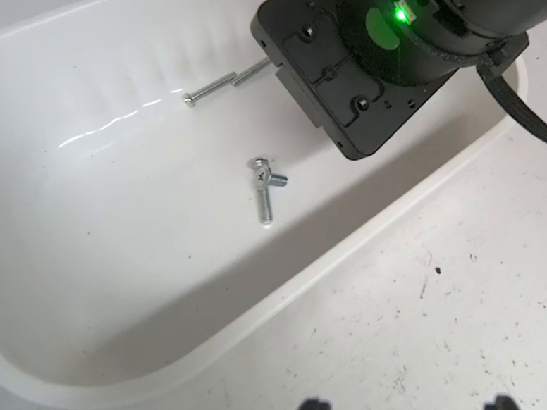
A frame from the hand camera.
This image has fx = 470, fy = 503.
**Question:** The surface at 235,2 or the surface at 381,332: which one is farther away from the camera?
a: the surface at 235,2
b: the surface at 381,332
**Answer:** a: the surface at 235,2

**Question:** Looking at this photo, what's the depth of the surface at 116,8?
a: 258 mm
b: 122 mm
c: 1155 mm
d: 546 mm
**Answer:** a: 258 mm

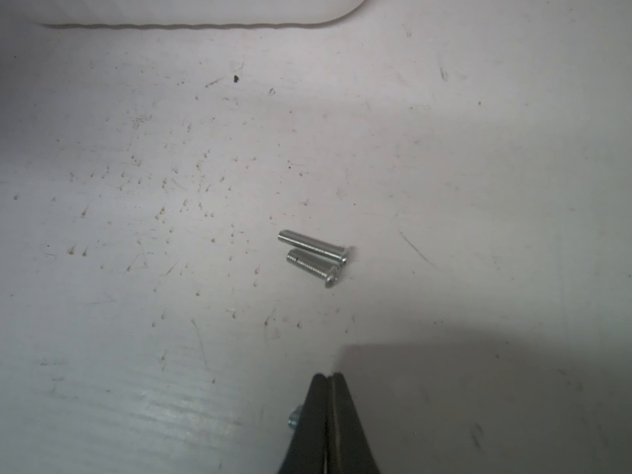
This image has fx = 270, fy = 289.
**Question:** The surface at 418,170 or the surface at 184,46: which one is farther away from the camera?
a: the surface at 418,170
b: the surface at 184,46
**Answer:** b: the surface at 184,46

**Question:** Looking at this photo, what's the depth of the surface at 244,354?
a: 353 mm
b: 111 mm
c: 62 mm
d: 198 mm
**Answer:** b: 111 mm

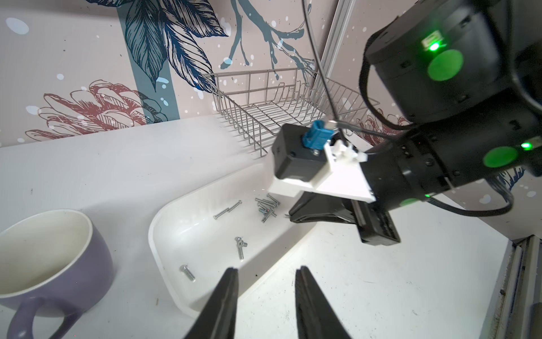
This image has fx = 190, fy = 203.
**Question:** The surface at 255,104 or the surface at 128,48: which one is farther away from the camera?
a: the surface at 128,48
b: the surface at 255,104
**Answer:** b: the surface at 255,104

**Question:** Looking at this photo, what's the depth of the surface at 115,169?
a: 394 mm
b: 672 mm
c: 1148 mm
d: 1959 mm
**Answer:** a: 394 mm

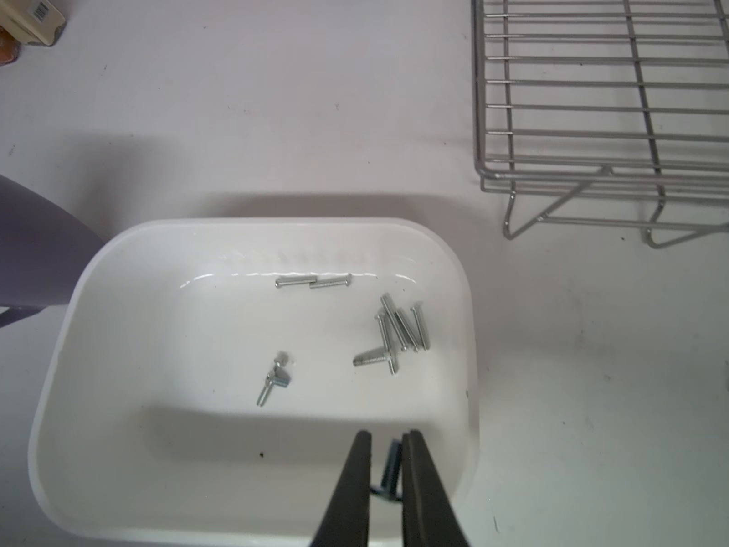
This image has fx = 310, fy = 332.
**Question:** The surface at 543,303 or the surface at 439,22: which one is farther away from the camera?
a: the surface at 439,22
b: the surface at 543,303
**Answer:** a: the surface at 439,22

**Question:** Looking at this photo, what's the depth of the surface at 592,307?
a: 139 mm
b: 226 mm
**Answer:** b: 226 mm

